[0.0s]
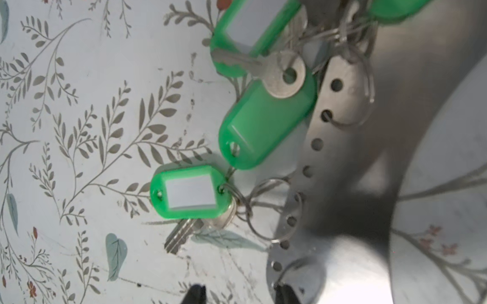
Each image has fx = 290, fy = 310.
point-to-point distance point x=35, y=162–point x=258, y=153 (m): 0.17
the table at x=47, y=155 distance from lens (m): 0.19
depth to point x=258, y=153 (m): 0.11
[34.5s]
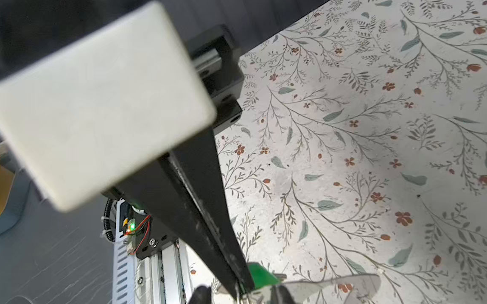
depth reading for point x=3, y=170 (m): 0.67
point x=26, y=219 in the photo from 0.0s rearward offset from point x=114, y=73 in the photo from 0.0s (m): 0.07
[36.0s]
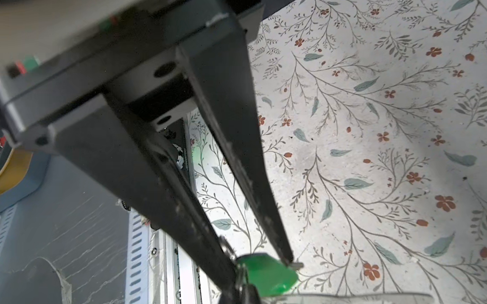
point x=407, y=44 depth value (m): 0.39
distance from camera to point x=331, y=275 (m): 0.30
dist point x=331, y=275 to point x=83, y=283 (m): 0.37
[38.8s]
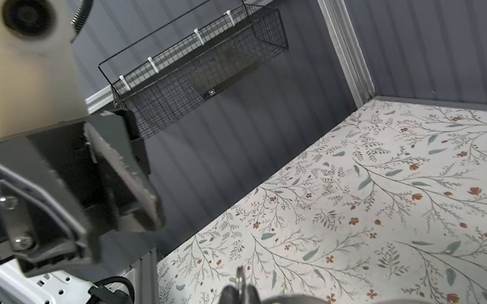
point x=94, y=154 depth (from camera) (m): 0.17
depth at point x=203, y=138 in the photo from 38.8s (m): 0.74
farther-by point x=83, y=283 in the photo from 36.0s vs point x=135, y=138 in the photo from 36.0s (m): 0.35
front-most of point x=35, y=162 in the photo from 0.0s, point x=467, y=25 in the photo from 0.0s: point x=467, y=25 in the photo from 0.0s
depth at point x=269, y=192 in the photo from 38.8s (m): 0.69
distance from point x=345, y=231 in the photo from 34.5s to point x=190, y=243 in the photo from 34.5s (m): 0.27
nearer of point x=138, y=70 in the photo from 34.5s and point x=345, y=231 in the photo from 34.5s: point x=138, y=70 in the photo from 34.5s
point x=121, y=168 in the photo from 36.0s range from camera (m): 0.09
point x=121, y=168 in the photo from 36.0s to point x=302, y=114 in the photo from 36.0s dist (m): 0.36
